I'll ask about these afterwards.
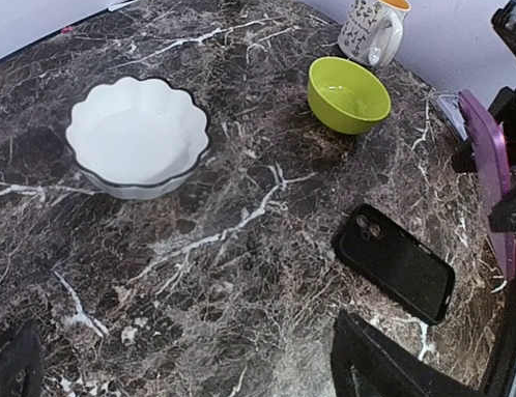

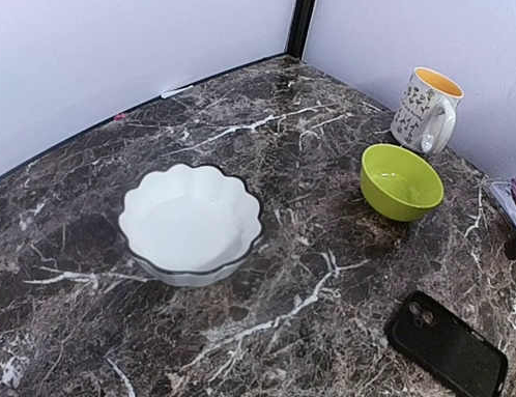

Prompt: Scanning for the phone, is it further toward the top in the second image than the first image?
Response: no

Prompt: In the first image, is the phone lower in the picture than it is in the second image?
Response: no

